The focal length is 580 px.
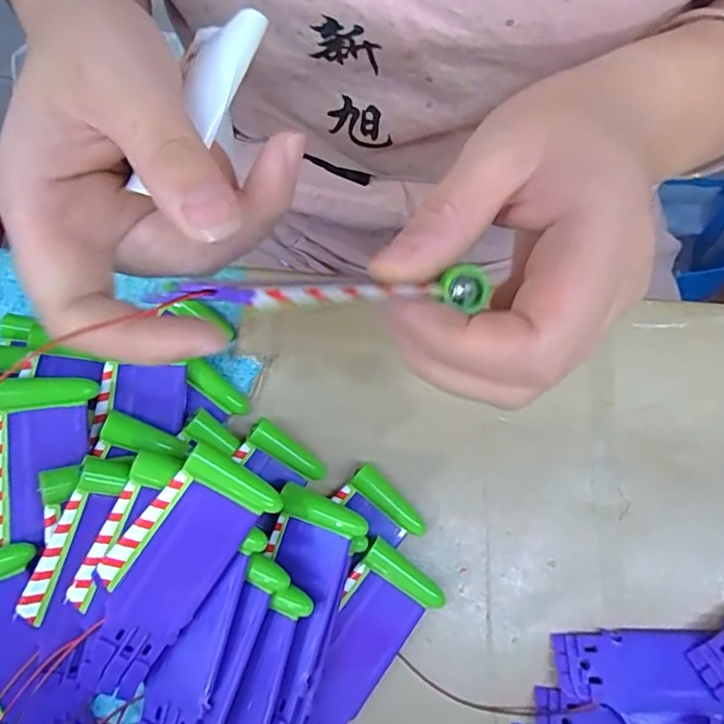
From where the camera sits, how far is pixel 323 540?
0.760 ft

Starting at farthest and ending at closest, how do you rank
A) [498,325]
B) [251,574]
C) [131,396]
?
1. [131,396]
2. [251,574]
3. [498,325]

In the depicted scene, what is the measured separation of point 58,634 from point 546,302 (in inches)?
8.17

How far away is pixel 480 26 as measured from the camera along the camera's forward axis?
0.657 feet

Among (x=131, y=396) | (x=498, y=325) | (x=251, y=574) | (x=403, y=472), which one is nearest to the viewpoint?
(x=498, y=325)

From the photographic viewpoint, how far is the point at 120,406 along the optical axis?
241mm

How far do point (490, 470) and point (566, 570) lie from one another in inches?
2.05

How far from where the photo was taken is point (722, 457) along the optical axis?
0.901 feet

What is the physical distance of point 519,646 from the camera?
9.98 inches

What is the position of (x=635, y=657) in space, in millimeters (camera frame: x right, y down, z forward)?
(111, 120, 249)

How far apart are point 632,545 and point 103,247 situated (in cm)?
24.7

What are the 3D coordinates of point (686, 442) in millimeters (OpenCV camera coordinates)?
(149, 37, 277)

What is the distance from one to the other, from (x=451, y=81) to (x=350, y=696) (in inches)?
9.86

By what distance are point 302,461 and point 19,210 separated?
151 mm

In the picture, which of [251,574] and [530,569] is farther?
[530,569]

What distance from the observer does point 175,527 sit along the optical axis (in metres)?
0.210

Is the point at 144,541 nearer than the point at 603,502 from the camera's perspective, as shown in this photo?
Yes

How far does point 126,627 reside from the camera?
21.4cm

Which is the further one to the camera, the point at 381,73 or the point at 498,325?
the point at 381,73

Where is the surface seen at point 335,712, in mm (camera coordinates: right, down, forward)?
(-11, 138, 237)

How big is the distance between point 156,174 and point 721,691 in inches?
11.02

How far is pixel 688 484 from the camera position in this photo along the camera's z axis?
0.272 meters

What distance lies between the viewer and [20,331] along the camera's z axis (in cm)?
26.3
